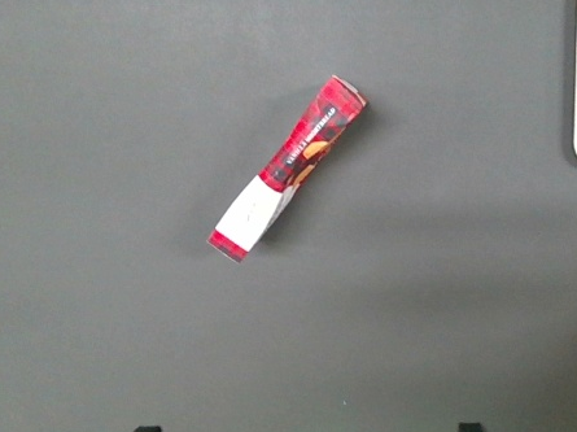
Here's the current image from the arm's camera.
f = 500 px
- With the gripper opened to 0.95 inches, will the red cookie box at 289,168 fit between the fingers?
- No
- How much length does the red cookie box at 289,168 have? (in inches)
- 9.2 inches
